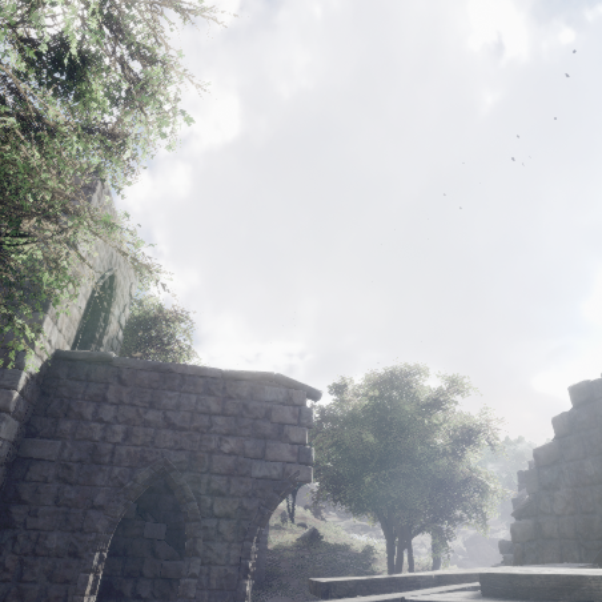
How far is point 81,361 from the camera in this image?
9722 millimetres

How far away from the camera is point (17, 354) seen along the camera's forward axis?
8447 mm

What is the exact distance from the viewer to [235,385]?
33.2 feet

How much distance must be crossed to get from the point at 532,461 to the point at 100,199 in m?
15.7

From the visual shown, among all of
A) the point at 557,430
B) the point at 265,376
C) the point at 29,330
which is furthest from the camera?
the point at 265,376

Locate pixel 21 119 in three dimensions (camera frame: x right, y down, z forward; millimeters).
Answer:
(-2586, -1680, 4069)

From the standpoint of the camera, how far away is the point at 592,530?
6.92 meters

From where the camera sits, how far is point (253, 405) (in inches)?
393

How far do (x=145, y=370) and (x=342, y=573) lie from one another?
18139mm

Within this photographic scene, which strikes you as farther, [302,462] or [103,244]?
[103,244]

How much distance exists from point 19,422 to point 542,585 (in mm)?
9284

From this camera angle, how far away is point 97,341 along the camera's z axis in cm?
1271

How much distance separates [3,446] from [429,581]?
786 cm

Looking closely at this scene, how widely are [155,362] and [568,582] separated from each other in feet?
29.9

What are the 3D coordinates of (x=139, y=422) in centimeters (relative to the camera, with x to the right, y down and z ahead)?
(-351, 267, 935)

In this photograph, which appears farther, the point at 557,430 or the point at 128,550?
the point at 128,550

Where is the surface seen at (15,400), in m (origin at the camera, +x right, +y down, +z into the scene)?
(-5.33, 1.87, 8.12)

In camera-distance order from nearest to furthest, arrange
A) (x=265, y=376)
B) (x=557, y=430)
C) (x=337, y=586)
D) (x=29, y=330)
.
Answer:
(x=29, y=330) → (x=337, y=586) → (x=557, y=430) → (x=265, y=376)

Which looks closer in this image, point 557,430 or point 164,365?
point 557,430

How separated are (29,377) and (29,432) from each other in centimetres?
119

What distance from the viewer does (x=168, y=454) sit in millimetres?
9158

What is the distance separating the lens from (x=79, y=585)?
7.80 meters

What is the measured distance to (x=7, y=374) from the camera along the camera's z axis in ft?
27.0
